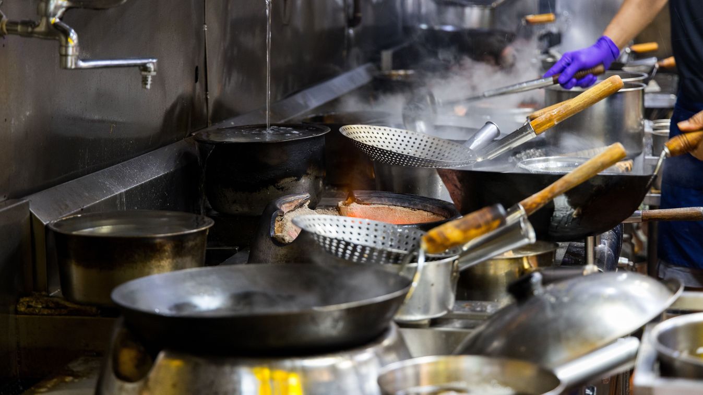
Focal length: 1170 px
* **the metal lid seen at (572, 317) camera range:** 1.6 metres.
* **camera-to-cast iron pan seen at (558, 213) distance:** 2.0 metres.
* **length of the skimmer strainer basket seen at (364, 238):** 0.3 metres.
